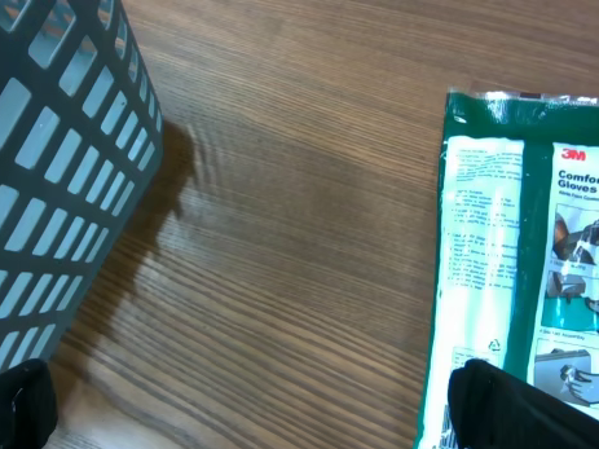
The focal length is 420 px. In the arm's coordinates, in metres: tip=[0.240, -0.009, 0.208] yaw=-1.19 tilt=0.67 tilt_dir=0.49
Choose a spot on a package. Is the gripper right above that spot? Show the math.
Package: at (540, 161)
Going straight down, the gripper lands at: (280, 343)
Gap right in the image ~ 0.188 m
Gap up in the image ~ 0.130 m
Image right, in the arm's axes = (cos(yaw), sin(yaw)) = (cos(-1.19), sin(-1.19)) = (0.372, -0.928)
Image up, in the arm's axes = (-sin(yaw), cos(yaw)) = (0.928, 0.372)
Move = gap right * image right + gap up * image up = 0.188 * (0.372, -0.928) + 0.130 * (0.928, 0.372) = (0.191, -0.126) m
Target = tip + move = (0.240, -0.009) + (0.191, -0.126) = (0.431, -0.135) m
Distance to move = sqrt(0.191**2 + (-0.126)**2) = 0.229 m
Lined up (within 0.02 m)? 0.229 >= 0.02, so no
